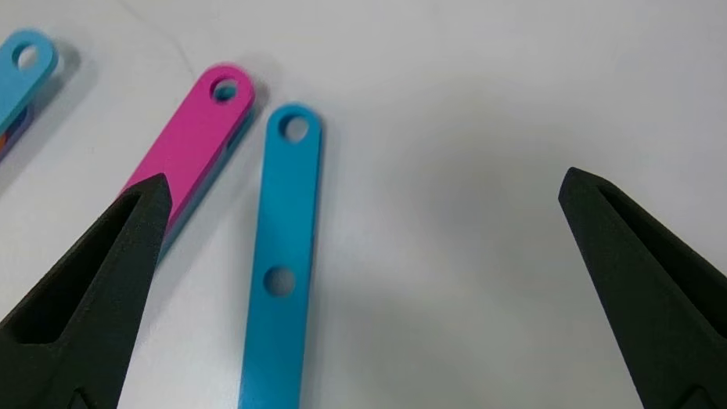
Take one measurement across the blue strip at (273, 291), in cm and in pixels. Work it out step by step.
Real span: about 1.8 cm
Edge pixels: (250, 289), (308, 295)
Span in pixels = sqrt((308 - 250)^2 + (295 - 289)^2) = 58 px
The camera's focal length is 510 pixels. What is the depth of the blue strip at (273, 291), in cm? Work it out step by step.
Distance from the camera = focal length * real span / span in pixels = 510 * 1.8 / 58 = 15.8 cm
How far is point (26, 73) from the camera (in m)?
0.17
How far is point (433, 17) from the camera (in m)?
0.18
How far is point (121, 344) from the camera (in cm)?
9.6
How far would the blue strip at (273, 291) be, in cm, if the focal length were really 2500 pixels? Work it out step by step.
Distance from the camera = focal length * real span / span in pixels = 2500 * 1.8 / 58 = 77.6 cm
